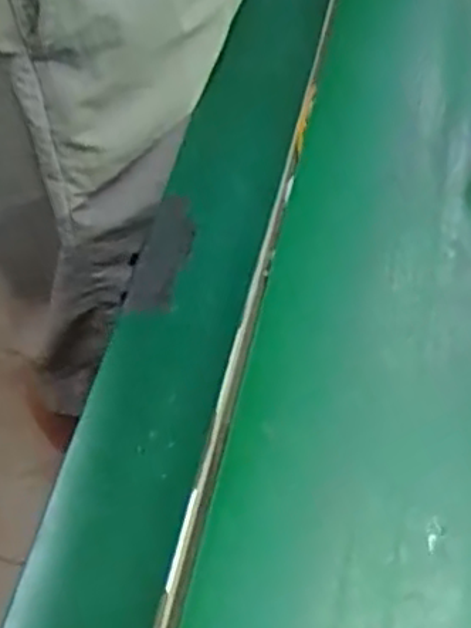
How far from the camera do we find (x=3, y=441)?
1.283 meters

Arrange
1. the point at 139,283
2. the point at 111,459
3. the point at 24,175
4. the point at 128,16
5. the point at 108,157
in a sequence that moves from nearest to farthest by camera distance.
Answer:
1. the point at 111,459
2. the point at 139,283
3. the point at 128,16
4. the point at 108,157
5. the point at 24,175

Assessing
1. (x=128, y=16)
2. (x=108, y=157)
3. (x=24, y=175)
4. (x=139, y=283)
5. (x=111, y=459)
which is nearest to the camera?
(x=111, y=459)

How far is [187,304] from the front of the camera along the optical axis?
1.128 ft

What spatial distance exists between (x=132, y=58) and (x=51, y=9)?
45 mm

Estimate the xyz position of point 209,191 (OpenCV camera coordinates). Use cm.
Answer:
(-1.1, -5.5, 37.4)

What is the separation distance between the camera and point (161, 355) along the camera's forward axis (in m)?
0.328

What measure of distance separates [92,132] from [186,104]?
51 millimetres

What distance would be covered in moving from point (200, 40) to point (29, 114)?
105 mm

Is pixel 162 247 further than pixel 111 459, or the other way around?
pixel 162 247

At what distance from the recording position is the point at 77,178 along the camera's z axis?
17.91 inches

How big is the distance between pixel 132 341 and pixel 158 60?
16.0 centimetres

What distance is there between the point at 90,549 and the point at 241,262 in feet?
0.453

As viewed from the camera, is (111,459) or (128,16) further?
(128,16)

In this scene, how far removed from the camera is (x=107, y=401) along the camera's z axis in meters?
0.316

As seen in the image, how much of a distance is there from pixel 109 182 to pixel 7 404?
35.66 inches

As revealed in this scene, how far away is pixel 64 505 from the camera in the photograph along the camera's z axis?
28.7cm

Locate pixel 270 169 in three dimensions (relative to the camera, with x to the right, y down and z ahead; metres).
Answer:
(0.016, -0.066, 0.384)

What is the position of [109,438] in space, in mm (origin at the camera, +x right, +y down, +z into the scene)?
(-46, 46, 304)

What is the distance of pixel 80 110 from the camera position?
1.394 feet

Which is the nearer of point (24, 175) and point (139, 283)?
point (139, 283)

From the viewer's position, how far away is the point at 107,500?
289 millimetres

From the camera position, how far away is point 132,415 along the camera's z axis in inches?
12.20
